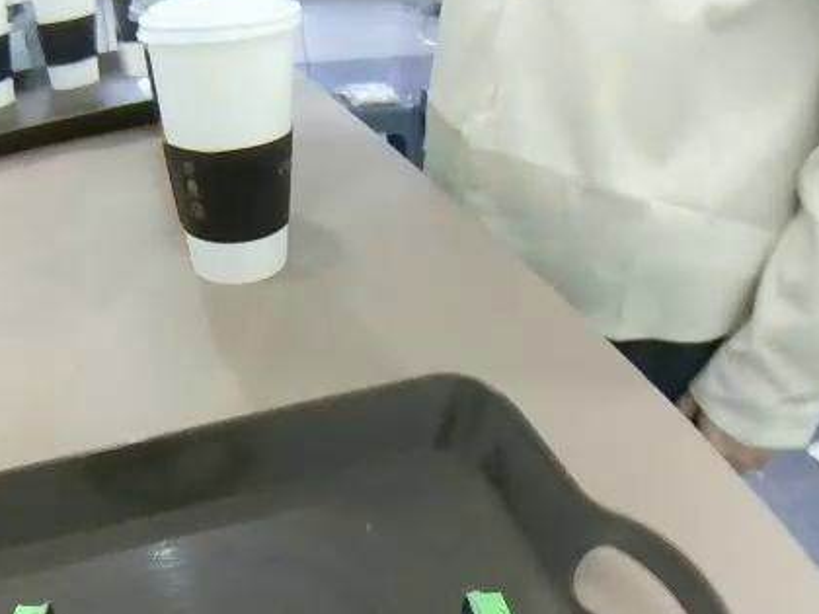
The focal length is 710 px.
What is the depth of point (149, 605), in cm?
24.8
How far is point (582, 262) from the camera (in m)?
0.47
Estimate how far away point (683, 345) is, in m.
0.48
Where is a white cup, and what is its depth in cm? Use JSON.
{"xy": [221, 129], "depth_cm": 35.4}
